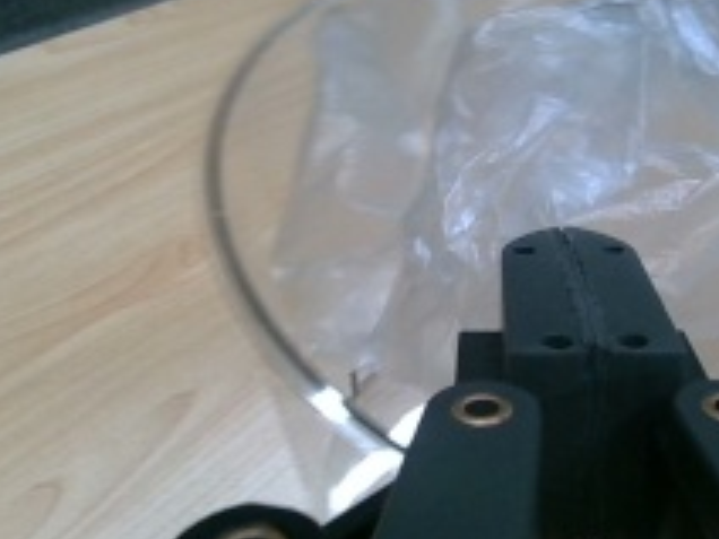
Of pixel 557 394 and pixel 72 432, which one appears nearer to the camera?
pixel 557 394

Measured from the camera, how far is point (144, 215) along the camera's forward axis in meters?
0.346

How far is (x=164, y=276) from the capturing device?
0.323 metres

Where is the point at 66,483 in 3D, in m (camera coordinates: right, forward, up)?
(-0.095, 0.266, -0.071)

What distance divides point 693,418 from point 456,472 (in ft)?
0.081

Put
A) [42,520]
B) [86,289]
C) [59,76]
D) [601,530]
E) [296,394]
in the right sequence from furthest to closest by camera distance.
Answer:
[59,76] > [86,289] > [296,394] > [42,520] > [601,530]

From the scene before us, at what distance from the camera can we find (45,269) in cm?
32.6

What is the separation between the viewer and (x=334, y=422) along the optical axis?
11.00 inches

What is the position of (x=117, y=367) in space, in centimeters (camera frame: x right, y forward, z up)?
(-8.8, 29.5, -3.6)

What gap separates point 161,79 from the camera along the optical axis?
410 millimetres

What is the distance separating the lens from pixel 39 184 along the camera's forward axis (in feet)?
1.174

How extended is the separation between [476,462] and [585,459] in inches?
0.87

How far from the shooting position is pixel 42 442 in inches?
10.87

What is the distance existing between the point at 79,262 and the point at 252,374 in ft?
0.303

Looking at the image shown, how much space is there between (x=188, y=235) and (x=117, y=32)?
0.540 ft

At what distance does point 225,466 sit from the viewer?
269 millimetres

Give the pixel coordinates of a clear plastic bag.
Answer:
[717,184]

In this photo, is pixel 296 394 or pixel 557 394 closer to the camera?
pixel 557 394
